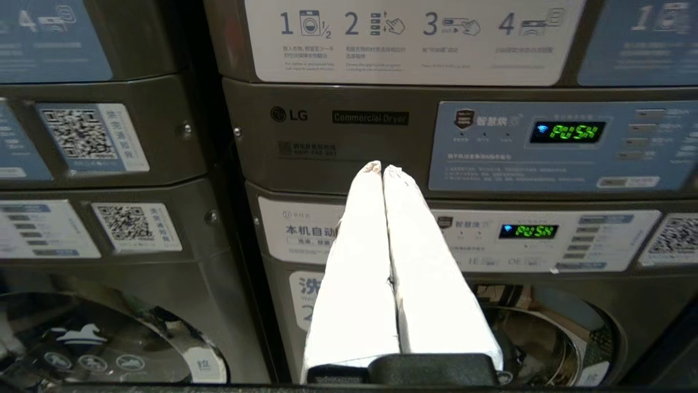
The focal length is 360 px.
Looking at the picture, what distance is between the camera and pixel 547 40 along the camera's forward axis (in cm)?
31.1

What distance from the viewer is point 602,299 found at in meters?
0.52

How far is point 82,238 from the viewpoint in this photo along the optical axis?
19.61 inches

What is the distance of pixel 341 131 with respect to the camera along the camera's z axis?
14.91 inches

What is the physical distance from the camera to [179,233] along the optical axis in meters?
0.50

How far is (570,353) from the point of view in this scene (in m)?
0.62

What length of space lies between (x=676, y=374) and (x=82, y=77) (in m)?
1.02

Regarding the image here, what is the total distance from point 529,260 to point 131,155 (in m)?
0.52

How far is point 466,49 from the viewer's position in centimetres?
31.9

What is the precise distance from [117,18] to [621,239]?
617 millimetres

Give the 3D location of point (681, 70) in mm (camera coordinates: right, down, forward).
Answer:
(301, -118, 321)

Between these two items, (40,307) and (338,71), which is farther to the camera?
(40,307)

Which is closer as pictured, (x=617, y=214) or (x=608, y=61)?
(x=608, y=61)

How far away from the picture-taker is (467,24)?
0.31m

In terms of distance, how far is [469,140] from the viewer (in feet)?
1.22

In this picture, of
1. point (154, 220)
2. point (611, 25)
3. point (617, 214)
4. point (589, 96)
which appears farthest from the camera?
point (154, 220)

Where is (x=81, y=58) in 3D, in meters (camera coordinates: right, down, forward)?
(-0.268, -0.143, 0.355)

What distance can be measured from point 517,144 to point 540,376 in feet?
1.73

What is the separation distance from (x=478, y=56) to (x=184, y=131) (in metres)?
0.34

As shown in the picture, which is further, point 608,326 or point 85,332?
point 85,332

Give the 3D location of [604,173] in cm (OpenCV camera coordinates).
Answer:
(27.9, -3.0, 38.6)

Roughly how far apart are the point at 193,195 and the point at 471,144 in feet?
1.16

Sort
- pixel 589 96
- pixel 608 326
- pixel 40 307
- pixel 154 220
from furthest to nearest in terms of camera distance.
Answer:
pixel 40 307 > pixel 608 326 > pixel 154 220 > pixel 589 96
